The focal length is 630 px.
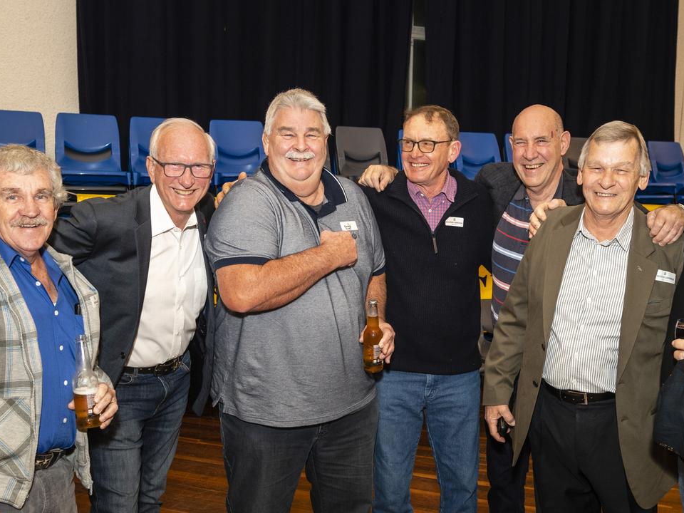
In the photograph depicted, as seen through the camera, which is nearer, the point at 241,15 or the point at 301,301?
the point at 301,301

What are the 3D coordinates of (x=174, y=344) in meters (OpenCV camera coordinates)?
(-0.61, 0.32, 2.31)

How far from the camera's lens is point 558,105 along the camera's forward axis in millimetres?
9207

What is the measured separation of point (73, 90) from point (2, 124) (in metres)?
1.58

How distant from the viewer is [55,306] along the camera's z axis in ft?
6.16

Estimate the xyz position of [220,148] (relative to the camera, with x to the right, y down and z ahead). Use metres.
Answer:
(-1.31, -1.17, 6.84)

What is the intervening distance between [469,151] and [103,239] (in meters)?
6.01

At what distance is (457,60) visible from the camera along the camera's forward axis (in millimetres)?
8907

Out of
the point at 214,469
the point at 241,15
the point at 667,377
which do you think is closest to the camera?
the point at 667,377

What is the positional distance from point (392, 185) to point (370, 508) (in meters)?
1.24

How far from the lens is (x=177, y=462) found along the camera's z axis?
375cm

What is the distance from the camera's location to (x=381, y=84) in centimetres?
863

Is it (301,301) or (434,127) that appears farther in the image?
(434,127)

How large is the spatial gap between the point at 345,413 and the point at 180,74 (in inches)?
270

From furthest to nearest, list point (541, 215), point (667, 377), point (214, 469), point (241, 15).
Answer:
point (241, 15) → point (214, 469) → point (541, 215) → point (667, 377)

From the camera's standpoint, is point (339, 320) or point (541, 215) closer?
point (339, 320)

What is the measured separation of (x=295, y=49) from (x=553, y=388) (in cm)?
706

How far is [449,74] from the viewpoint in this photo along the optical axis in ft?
28.8

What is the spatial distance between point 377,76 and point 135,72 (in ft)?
10.3

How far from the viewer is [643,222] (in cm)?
210

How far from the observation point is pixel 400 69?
8651mm

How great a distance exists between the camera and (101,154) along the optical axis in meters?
6.48

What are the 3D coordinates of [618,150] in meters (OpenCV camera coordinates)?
(0.92, -0.35, 2.05)
